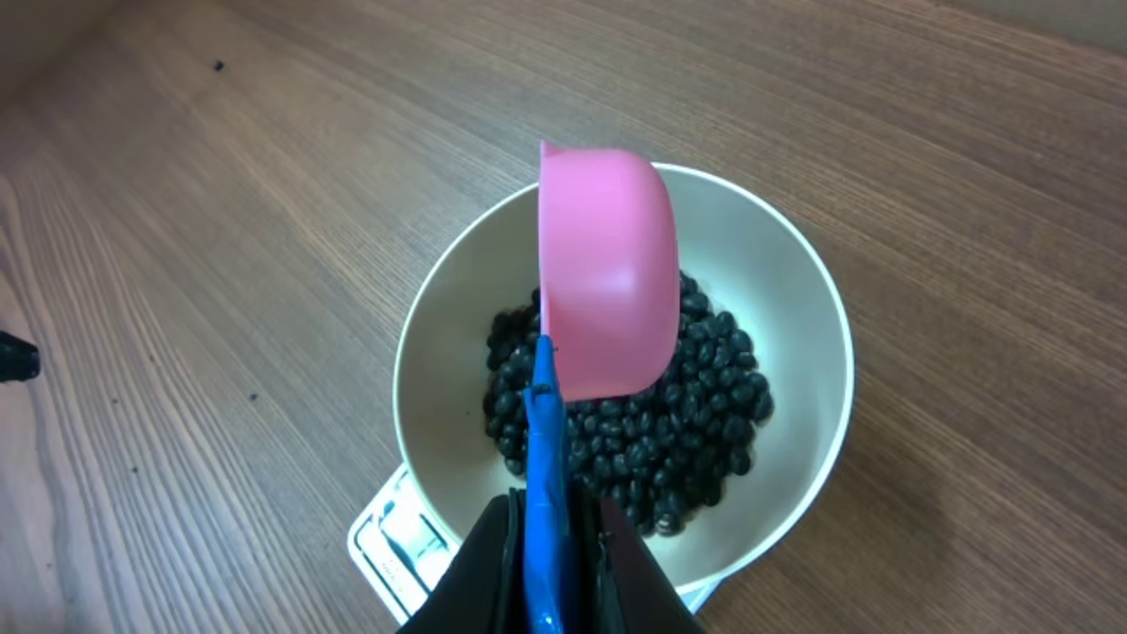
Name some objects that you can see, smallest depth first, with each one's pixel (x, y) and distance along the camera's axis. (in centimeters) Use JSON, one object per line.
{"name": "black bean", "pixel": [668, 523], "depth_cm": 23.0}
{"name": "black bean", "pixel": [740, 462], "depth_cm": 23.1}
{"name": "black bean", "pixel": [736, 430], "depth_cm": 23.4}
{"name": "white bowl", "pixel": [752, 263], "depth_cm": 23.7}
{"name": "black bean", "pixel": [763, 407], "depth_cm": 23.8}
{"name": "black bean", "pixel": [740, 340], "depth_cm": 25.3}
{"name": "black bean", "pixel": [692, 303], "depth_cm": 26.2}

